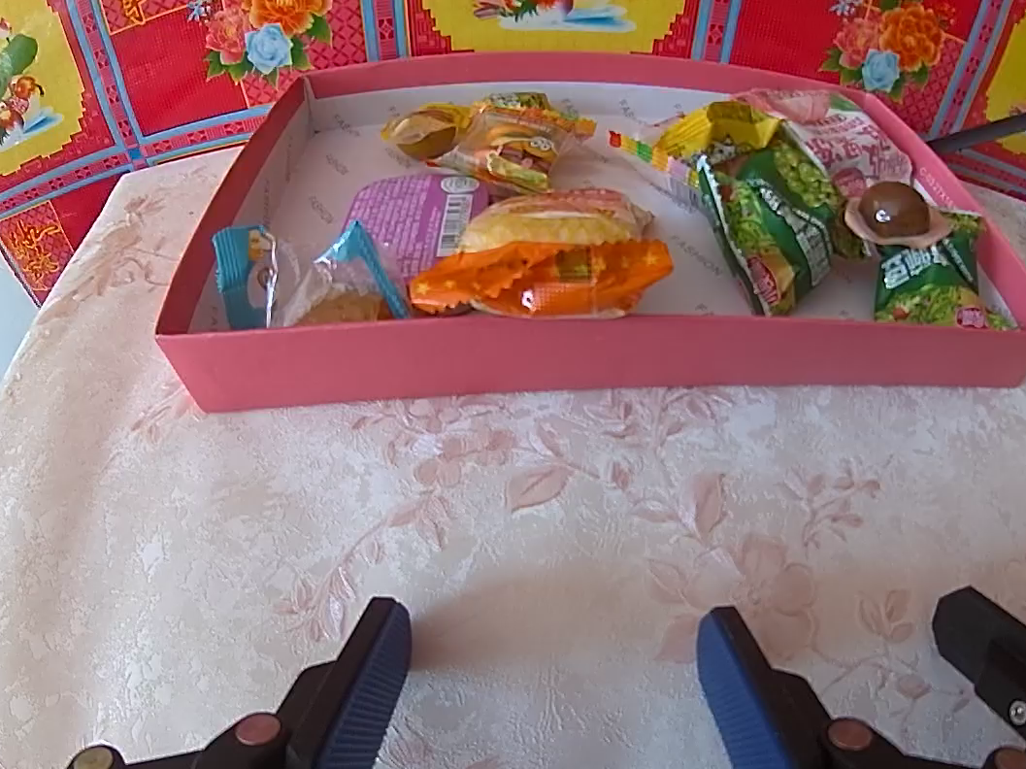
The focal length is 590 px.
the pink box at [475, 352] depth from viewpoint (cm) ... 14.1
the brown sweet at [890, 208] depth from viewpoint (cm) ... 15.7
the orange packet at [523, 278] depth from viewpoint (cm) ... 11.3
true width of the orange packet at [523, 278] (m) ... 0.015
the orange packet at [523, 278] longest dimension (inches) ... 2.0
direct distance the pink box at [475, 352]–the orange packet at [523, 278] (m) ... 0.032
